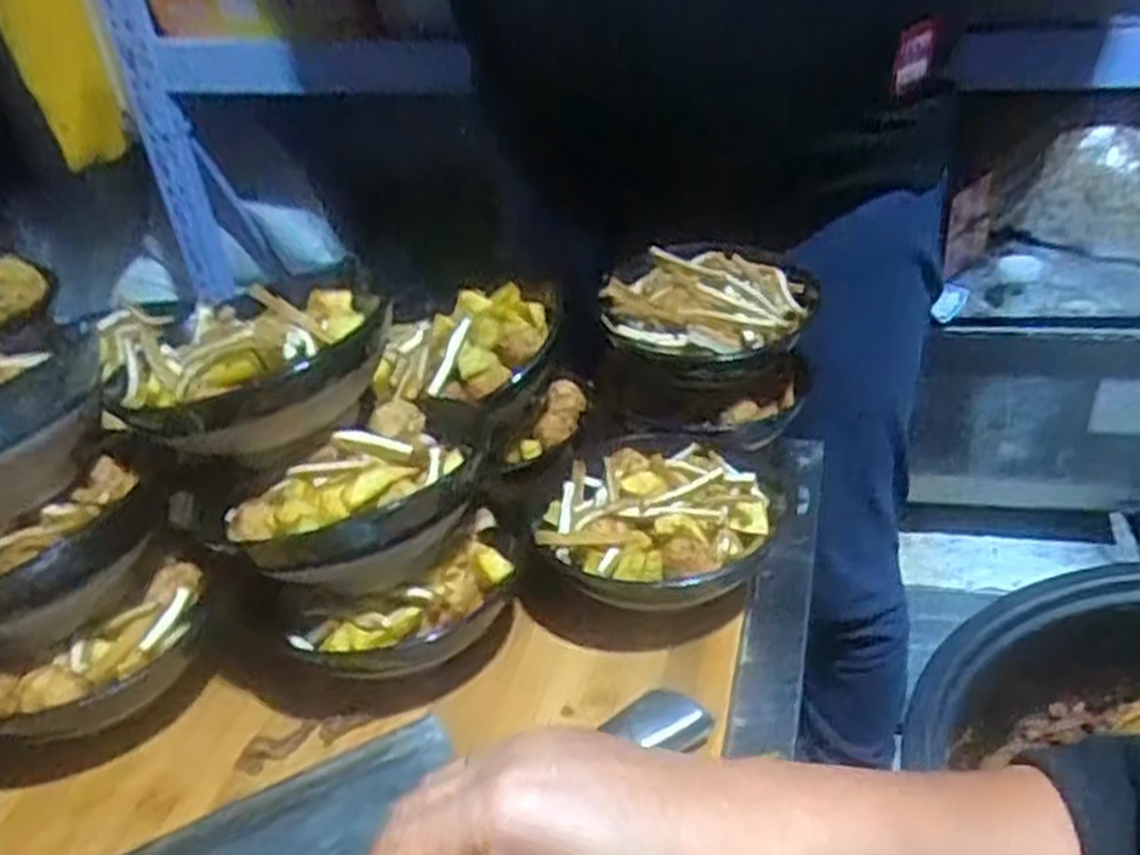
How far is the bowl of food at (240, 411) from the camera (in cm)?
46.1
